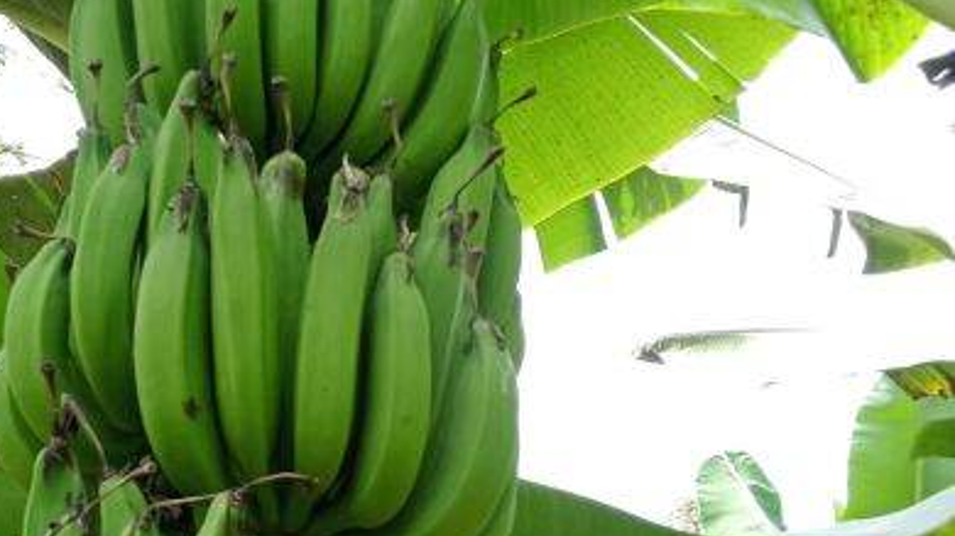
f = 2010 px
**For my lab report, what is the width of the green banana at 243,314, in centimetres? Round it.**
3 centimeters wide.

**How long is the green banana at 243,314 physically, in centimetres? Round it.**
Probably 18 centimeters.

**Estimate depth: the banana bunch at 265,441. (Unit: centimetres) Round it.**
The depth is 104 centimeters.

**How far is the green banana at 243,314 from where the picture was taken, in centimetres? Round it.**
103 centimeters.

